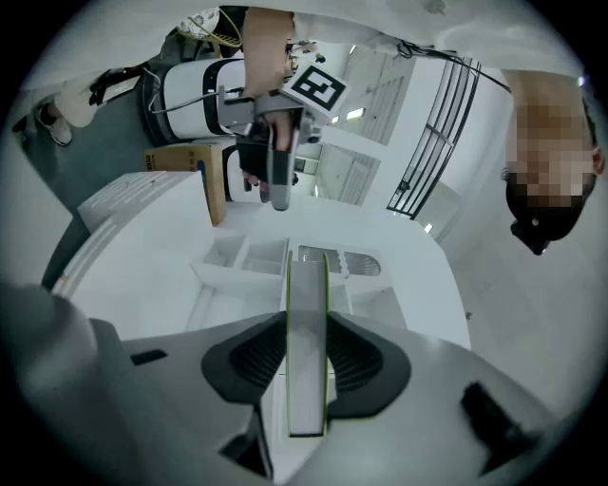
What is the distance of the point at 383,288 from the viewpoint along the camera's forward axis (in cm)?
77.4

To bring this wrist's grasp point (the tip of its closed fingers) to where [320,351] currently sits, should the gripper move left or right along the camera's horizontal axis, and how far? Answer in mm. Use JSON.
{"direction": "right", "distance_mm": 19}

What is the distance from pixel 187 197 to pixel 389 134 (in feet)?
7.619

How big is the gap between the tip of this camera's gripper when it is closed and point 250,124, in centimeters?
21.0

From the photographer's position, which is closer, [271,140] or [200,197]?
[271,140]

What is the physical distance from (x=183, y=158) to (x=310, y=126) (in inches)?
43.98

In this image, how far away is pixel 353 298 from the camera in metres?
0.845

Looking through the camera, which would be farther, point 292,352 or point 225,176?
point 225,176

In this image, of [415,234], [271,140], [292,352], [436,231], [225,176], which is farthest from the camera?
[436,231]

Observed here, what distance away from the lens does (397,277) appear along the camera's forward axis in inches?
47.55

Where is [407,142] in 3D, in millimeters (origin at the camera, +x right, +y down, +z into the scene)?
(1385, -1373, 1489)

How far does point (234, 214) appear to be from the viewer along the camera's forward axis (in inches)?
50.80

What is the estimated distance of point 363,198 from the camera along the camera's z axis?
2.231 metres

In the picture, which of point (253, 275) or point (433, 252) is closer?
point (253, 275)

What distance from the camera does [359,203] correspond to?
7.617ft

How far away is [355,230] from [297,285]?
1.678 metres

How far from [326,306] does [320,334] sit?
2.5 centimetres

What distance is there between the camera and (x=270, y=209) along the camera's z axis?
5.052 ft

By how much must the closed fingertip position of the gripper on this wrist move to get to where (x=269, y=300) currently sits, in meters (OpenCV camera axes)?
(-0.216, 0.297, 0.708)

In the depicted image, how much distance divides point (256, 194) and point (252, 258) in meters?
0.614

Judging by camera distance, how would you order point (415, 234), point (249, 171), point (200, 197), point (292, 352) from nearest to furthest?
point (292, 352)
point (249, 171)
point (200, 197)
point (415, 234)

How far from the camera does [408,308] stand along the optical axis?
38.46 inches

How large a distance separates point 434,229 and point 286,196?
5.098 m

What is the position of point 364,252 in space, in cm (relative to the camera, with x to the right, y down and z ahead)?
(39.7, 7.1, 93.6)

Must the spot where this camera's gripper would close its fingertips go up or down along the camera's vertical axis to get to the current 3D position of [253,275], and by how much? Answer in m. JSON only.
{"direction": "down", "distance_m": 0.111}

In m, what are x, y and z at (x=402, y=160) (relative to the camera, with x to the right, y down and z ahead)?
(1.392, -1.186, 1.681)

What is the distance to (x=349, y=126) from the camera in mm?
2528
